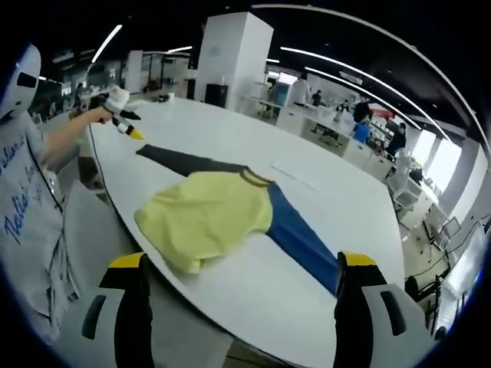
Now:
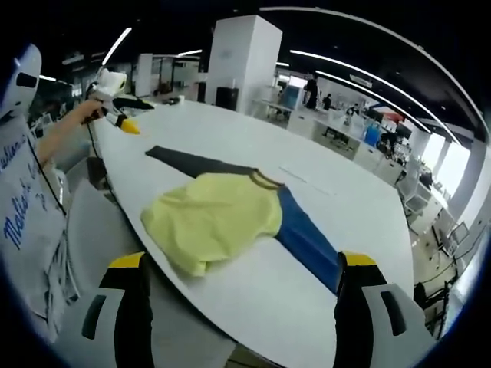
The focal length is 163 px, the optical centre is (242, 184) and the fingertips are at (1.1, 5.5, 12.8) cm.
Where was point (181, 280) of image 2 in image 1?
[176, 277]
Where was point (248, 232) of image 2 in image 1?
[240, 230]
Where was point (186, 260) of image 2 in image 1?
[181, 258]
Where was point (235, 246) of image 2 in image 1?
[228, 244]
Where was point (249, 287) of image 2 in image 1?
[243, 282]
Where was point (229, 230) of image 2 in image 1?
[222, 228]
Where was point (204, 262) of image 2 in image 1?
[199, 260]
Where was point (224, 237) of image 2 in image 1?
[217, 235]
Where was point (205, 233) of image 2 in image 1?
[199, 232]
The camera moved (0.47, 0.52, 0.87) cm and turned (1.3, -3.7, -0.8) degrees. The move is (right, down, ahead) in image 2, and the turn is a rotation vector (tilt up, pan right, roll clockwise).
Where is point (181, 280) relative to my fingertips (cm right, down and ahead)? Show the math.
In image 1: (176, 277)
Lens distortion: too large to triangulate
Depth ≈ 26.1 cm
Right of the camera ≈ -12.0 cm
Down from the camera ≈ 18.6 cm
Offset = (right, down, depth) - fingertips = (-12.0, 18.6, 26.1) - (1.1, 5.5, 12.8) = (-13.1, 13.1, 13.3) cm
Would closing now pinch that exact spot? no
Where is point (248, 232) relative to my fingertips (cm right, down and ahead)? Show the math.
In image 1: (240, 230)
Lens distortion: small
Corrected for the turn = (240, 230) rotated by (-1.3, 3.7, 0.8) degrees = (250, 234)
Disparity in x = 250 - 248 = 2 px, too small to triangulate
Depth ≈ 37.1 cm
Right of the camera ≈ 1.2 cm
Down from the camera ≈ 11.3 cm
Offset = (right, down, depth) - fingertips = (1.2, 11.3, 37.1) - (1.1, 5.5, 12.8) = (0.1, 5.8, 24.3) cm
Would closing now pinch that exact spot? no
